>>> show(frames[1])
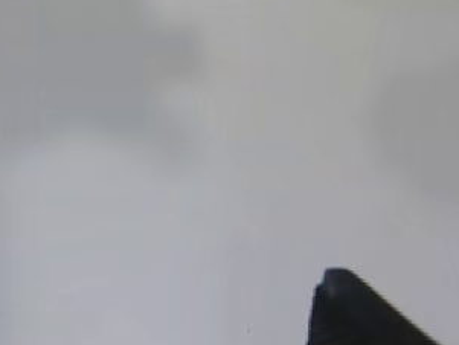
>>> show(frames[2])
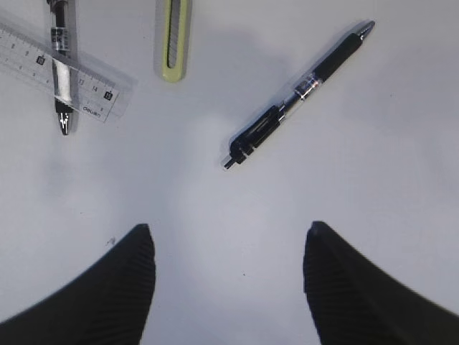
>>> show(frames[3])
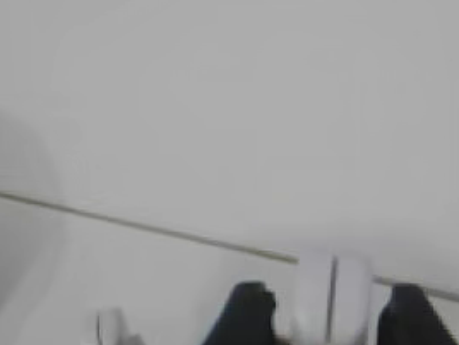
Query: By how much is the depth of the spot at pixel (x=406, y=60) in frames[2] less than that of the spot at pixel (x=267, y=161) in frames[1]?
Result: 53 millimeters.
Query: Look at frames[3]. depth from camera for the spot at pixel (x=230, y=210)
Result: 351 millimeters.
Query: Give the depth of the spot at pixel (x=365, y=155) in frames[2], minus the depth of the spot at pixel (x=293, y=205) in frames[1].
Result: -45 millimeters.
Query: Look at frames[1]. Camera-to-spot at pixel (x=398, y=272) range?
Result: 322 millimeters.
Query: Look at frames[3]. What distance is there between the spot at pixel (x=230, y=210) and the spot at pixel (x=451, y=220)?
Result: 91 millimeters.
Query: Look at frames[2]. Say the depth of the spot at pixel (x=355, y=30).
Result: 256 millimeters.
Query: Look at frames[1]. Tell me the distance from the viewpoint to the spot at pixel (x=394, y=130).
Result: 327 millimeters.
